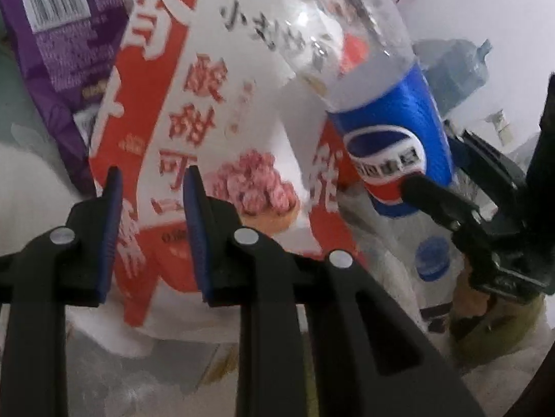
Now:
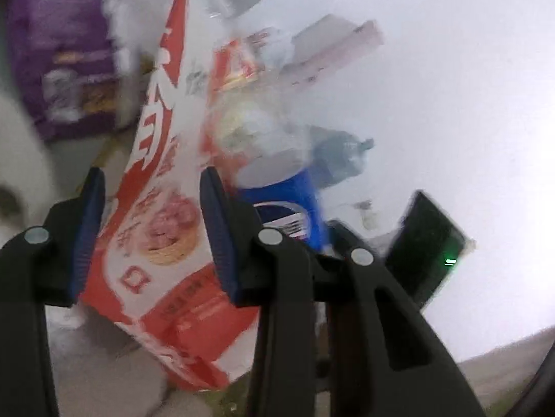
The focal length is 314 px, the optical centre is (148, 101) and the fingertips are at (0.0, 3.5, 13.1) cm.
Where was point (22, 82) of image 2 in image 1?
[54, 132]
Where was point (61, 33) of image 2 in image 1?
[84, 64]
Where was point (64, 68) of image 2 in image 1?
[98, 99]
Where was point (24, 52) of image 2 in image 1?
[50, 99]
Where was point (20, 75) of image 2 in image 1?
[51, 124]
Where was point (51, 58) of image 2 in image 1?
[80, 95]
